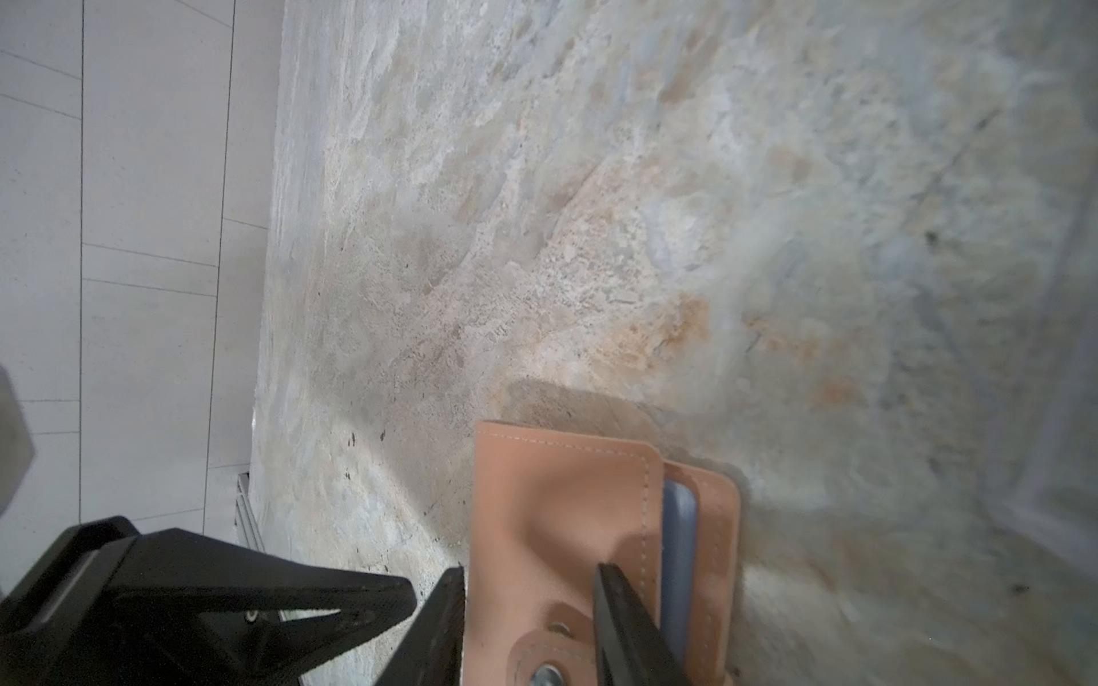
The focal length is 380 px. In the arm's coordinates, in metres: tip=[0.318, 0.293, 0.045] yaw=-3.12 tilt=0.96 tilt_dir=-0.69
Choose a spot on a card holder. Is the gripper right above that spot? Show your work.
Card holder: pixel (566, 491)
Going straight down, the gripper lands at: (564, 573)
Gap right in the picture ~ 0.001 m
Gap up in the picture ~ 0.020 m
Picture right, in the arm's axes = (cos(yaw), sin(yaw)) = (cos(-3.12), sin(-3.12)) = (-1.000, -0.022)
Picture up, in the arm's axes = (-sin(yaw), cos(yaw)) = (0.022, -1.000)
Move = gap right * picture right + gap up * picture up = 0.001 * (-1.000, -0.022) + 0.020 * (0.022, -1.000) = (-0.001, -0.020) m
Goal = tip + move = (0.318, 0.293) + (-0.001, -0.020) = (0.317, 0.273) m
Distance to move = sqrt((-0.001)**2 + (-0.020)**2) = 0.02002 m
Lined up (within 0.02 m)? 0.02002 >= 0.02, so no
